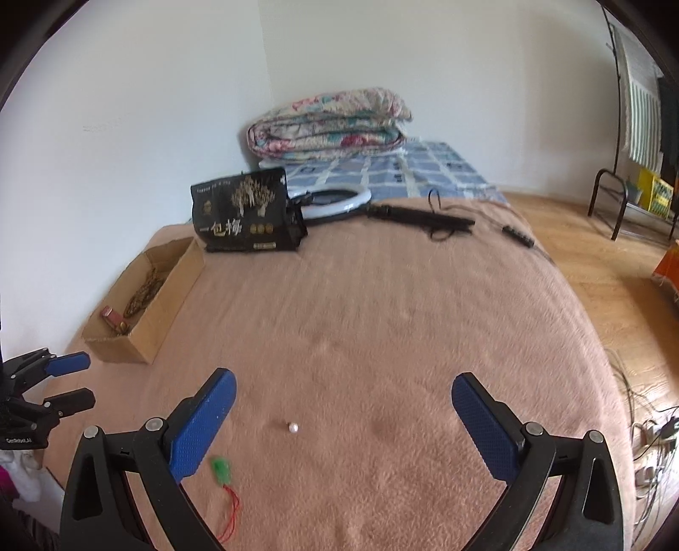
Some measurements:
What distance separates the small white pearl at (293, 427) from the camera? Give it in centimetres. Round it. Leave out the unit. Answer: 22
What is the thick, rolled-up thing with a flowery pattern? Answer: A folded quilt
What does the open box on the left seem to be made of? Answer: Brown cardboard
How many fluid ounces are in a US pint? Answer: 16 fluid ounces
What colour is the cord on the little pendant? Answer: The cord is red.
